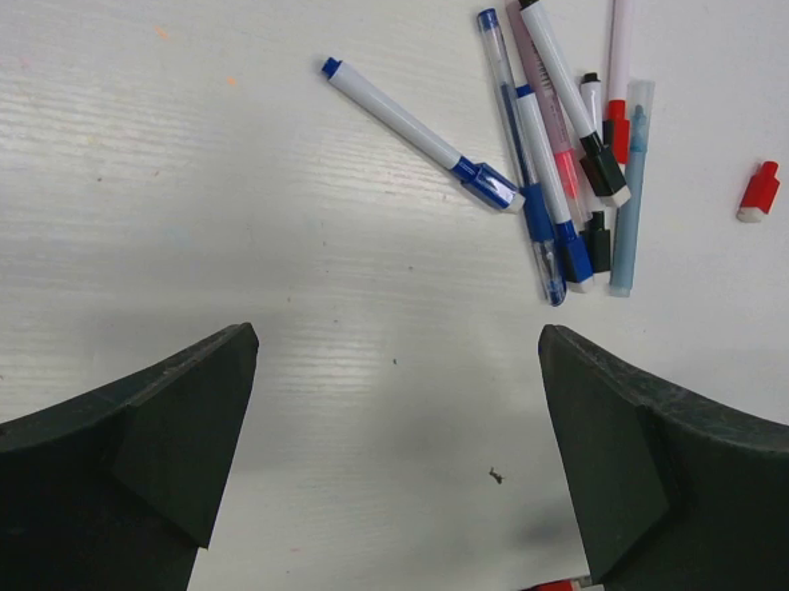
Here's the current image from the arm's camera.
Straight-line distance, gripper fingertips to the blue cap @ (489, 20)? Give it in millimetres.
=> 166 mm.
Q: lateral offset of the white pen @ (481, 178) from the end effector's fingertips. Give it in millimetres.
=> Right 36 mm.
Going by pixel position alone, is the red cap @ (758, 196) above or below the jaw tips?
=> Above.
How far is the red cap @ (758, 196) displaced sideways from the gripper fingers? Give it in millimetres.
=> Right 222 mm.
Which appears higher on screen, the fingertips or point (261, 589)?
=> The fingertips.
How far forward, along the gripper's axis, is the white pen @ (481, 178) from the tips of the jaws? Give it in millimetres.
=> 107 mm.
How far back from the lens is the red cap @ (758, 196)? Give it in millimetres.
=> 326 mm.
